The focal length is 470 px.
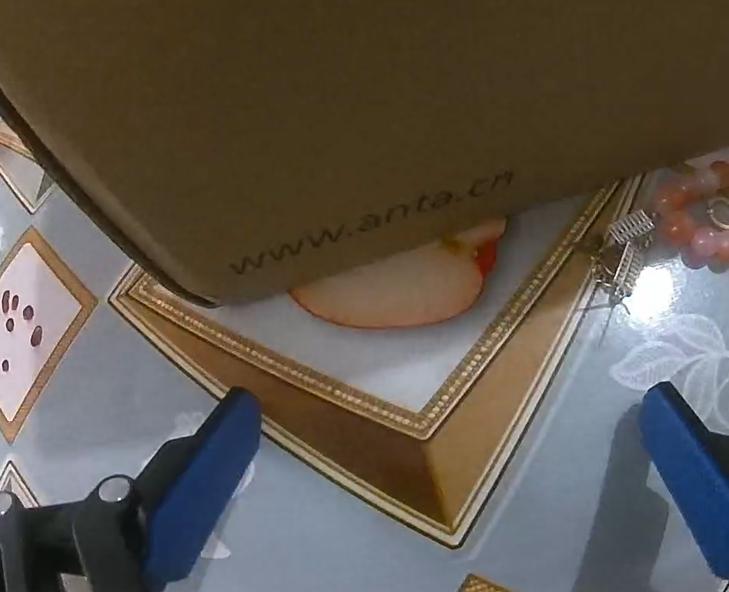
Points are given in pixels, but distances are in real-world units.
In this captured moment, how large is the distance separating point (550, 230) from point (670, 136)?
48mm

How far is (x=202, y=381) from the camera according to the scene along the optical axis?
5.15 inches

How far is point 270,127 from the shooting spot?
0.080 m

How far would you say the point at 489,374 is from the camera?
0.117 metres

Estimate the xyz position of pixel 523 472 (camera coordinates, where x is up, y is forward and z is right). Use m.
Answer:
(-0.044, 0.105, 0.037)

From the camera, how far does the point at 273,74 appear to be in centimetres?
7.0

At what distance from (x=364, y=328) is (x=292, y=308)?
0.022 m

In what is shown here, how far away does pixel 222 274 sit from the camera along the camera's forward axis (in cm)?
11.8

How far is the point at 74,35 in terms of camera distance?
5.2 cm

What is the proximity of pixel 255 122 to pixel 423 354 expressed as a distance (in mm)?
73

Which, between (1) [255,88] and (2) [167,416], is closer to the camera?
(1) [255,88]

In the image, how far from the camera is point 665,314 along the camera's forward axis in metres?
0.113

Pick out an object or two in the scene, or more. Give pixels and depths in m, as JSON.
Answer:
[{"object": "brown cardboard box", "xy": [416, 24], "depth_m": 0.066}]

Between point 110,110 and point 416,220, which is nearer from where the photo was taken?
point 110,110

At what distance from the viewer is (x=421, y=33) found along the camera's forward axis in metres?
0.068

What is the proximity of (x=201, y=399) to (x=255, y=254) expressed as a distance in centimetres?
4.7

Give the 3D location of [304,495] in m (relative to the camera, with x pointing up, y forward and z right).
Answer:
(-0.051, 0.113, -0.017)
